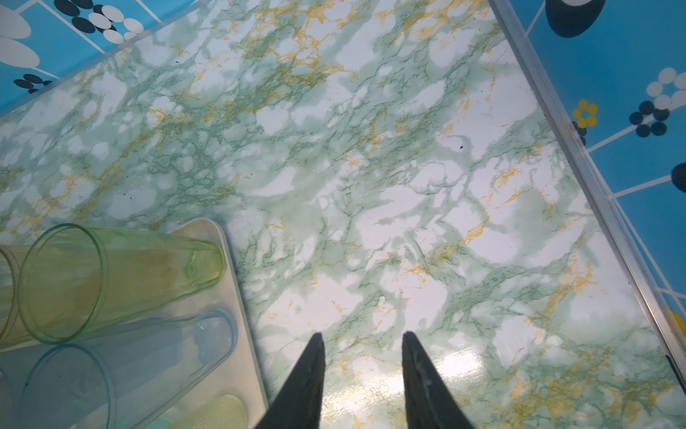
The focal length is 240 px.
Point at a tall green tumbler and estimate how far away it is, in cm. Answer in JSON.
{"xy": [96, 276], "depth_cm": 17.3}
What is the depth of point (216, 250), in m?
0.300
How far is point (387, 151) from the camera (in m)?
0.297
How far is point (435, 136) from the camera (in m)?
0.290
